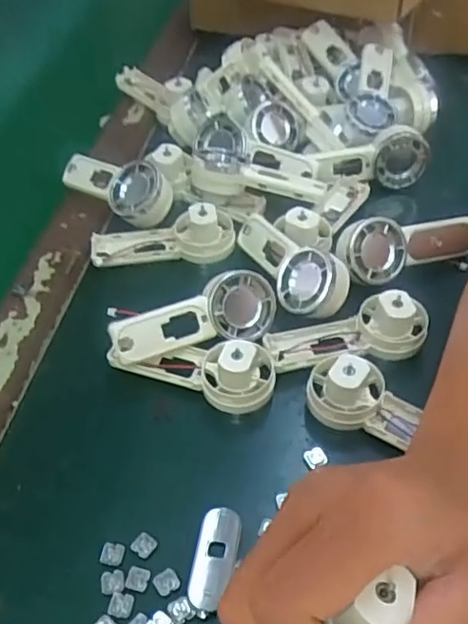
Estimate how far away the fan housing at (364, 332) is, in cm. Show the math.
Edges: (274, 365), (427, 314)
Physical size ≈ 9.1 cm
Size in pixels = √((427 - 274)² + (365 - 314)²) = 161 px
Focal length ≈ 600 px
Depth = focal length · physical size / size in pixels = 600 · 9.1 / 161 = 33.9 cm
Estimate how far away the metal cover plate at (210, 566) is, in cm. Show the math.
Edges: (227, 507), (203, 613)
Physical size ≈ 5.0 cm
Size in pixels = √((227 - 203)² + (613 - 507)²) = 109 px
Depth = focal length · physical size / size in pixels = 600 · 5.0 / 109 = 27.5 cm
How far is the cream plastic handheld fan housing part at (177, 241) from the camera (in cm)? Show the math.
Edges: (91, 237), (235, 232)
Physical size ≈ 9.3 cm
Size in pixels = √((235 - 91)² + (237 - 232)²) = 144 px
Depth = focal length · physical size / size in pixels = 600 · 9.3 / 144 = 38.8 cm
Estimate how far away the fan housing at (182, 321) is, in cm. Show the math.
Edges: (108, 332), (275, 299)
Physical size ≈ 9.4 cm
Size in pixels = √((275 - 108)² + (332 - 299)²) = 170 px
Depth = focal length · physical size / size in pixels = 600 · 9.4 / 170 = 33.2 cm
